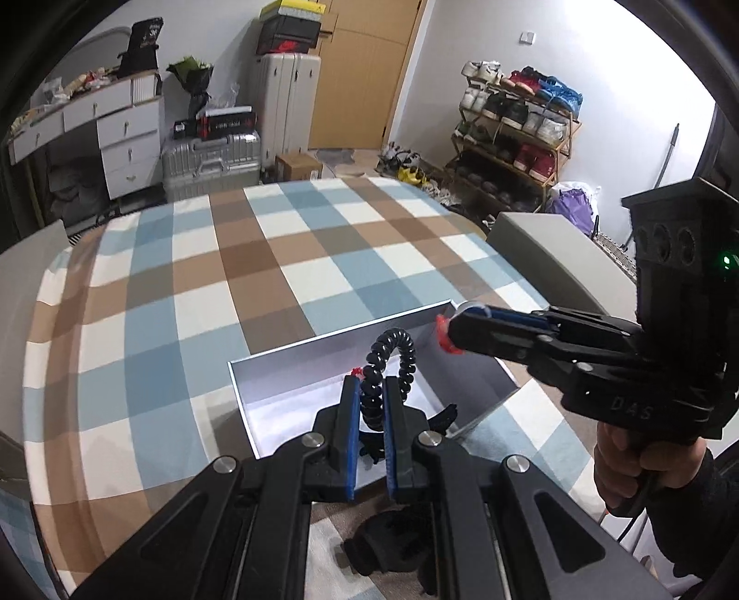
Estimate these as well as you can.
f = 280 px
1. Next, the distance between the grey box near 324,353 and the spot at 465,173.
~163.3 cm
2. What's the z-distance of the grey box near 324,353 from the camera?
~20.0 cm
3. Which one is more distant from the lens: the spot at 277,234 or the spot at 566,236?
the spot at 566,236
4. I'd like the distance from the camera to the spot at 544,297.
~42.7 cm
5. Tell me how far into the scene the spot at 603,416 sits, measured from the camera.
~7.2 cm
